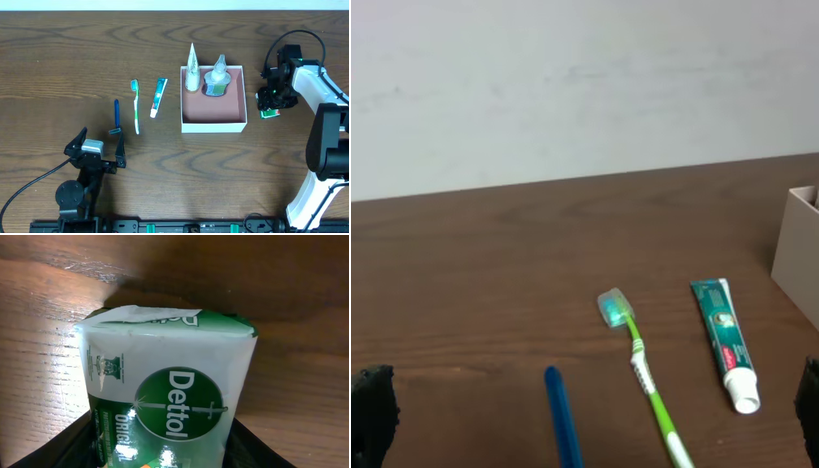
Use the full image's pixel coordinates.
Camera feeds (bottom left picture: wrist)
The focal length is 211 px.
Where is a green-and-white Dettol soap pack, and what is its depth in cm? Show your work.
Pixel: (165, 377)
Endpoints: (86, 386), (242, 386)
Apparent size = 242 - 86 = 156 px
Physical size ≈ 5.0 cm
Depth = focal length × physical size / apparent size = 211 × 5.0 / 156 = 6.8 cm
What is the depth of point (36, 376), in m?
0.102
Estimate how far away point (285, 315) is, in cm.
8.2
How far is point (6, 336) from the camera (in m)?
0.094
